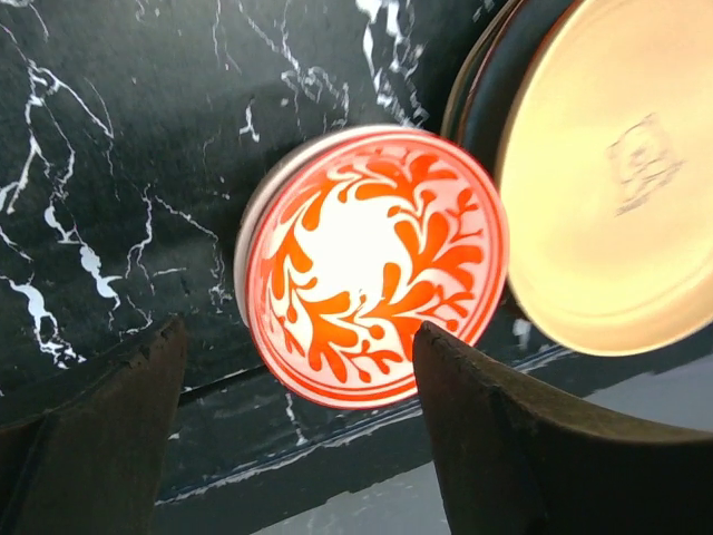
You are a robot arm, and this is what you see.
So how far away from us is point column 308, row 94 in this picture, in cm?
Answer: 23.1 centimeters.
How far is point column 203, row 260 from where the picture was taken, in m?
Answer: 0.242 meters.
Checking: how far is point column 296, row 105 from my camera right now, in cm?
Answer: 23.1 centimeters.
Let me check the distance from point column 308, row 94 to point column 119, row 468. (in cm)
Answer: 18.8 centimeters.
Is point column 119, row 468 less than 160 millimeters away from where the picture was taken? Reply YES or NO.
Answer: YES.
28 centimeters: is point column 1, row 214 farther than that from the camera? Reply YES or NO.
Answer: NO.
